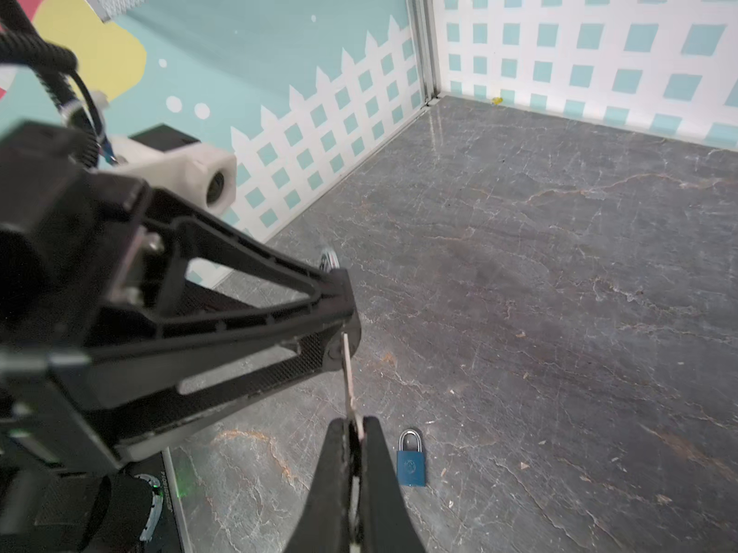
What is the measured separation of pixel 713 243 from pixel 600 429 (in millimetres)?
223

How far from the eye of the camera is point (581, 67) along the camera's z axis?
0.471 meters

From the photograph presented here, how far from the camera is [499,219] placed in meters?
0.420

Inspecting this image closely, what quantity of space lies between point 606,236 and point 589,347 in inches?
5.36

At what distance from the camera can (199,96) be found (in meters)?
0.437

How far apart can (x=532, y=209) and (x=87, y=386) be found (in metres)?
0.455

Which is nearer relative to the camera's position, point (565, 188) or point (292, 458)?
point (292, 458)

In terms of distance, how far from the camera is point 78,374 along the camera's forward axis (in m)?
0.069

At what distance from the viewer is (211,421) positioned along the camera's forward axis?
0.370ft

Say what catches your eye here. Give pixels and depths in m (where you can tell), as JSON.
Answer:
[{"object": "blue padlock", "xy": [412, 460], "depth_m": 0.286}, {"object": "thin silver key", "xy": [348, 378]}]

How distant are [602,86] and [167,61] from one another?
0.625m

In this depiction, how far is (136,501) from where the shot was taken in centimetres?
29.7

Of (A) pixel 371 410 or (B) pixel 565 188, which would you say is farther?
(B) pixel 565 188

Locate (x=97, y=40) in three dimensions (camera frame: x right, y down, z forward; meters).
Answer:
(-0.327, -0.266, 0.346)

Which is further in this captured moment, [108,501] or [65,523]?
[108,501]

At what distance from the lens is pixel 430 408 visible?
1.032 feet

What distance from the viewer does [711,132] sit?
0.415 metres

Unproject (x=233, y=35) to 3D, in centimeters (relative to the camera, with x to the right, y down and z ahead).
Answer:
(-19.8, -32.8, 42.8)
